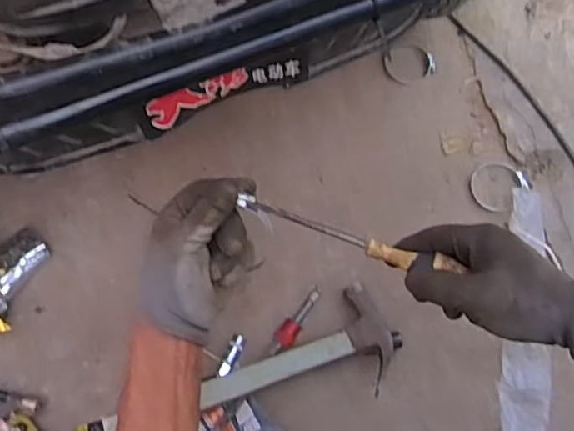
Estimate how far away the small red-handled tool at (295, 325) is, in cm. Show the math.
Edges: (315, 286), (279, 353)
True size across the view ≈ 9.2 cm
Size in pixels = √((315 - 279)² + (353 - 286)²) = 76 px
Focal length ≈ 590 px
Distance = focal length × true size / size in pixels = 590 × 9.2 / 76 = 71.4 cm
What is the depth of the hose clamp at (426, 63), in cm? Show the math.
Edges: (382, 64), (436, 64)
True size across the view ≈ 7.9 cm
Size in pixels = 436 - 382 = 54 px
Distance = focal length × true size / size in pixels = 590 × 7.9 / 54 = 86.3 cm
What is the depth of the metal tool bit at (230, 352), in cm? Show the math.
Edges: (241, 334), (221, 377)
True size across the view ≈ 5.5 cm
Size in pixels = √((241 - 221)² + (377 - 334)²) = 47 px
Distance = focal length × true size / size in pixels = 590 × 5.5 / 47 = 69.0 cm
